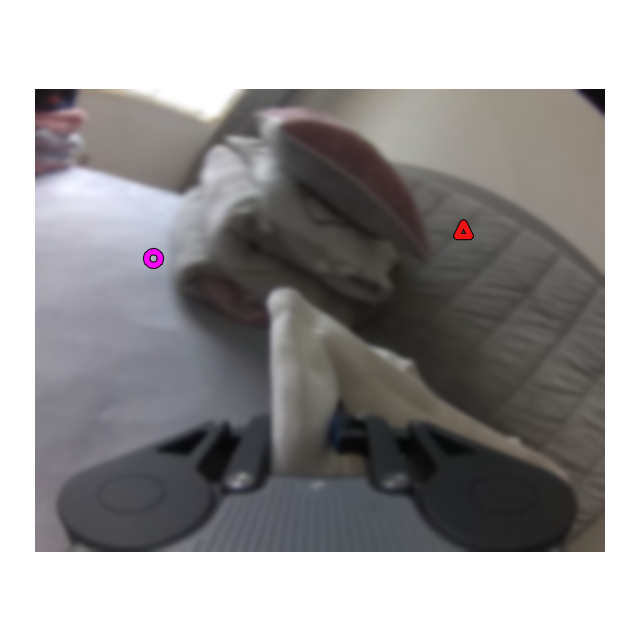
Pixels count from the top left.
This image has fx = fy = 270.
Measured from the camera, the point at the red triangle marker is 0.663 metres away.
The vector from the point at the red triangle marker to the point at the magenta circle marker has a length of 0.841 metres.
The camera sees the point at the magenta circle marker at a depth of 0.514 metres.
